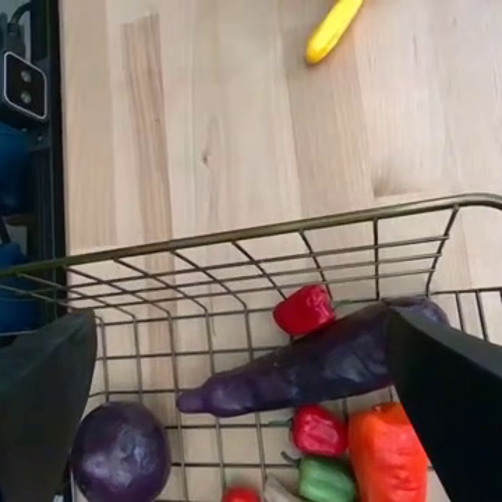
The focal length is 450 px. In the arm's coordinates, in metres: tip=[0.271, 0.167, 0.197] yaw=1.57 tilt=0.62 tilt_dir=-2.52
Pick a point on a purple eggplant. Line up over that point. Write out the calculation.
Purple eggplant: pixel (325, 366)
Going straight down, the gripper lands at: (331, 318)
Error right in the image ≈ -0.002 m
Error up in the image ≈ -0.026 m
Image right, in the arm's axes = (cos(yaw), sin(yaw)) = (cos(1.57), sin(1.57)) = (0.001, 1.000)
Image up, in the arm's axes = (-sin(yaw), cos(yaw)) = (-1.000, 0.001)
Move = error right × image right + error up × image up = -0.002 × (0.001, 1.000) + (-0.026) × (-1.000, 0.001) = (0.026, -0.002) m
Goal = tip + move = (0.271, 0.167) + (0.026, -0.002) = (0.297, 0.165) m
Distance to move = √(0.026² + (-0.002)²) = 0.026 m
Lined up before the move (within 0.02 m)? 0.026 ≥ 0.02, so no
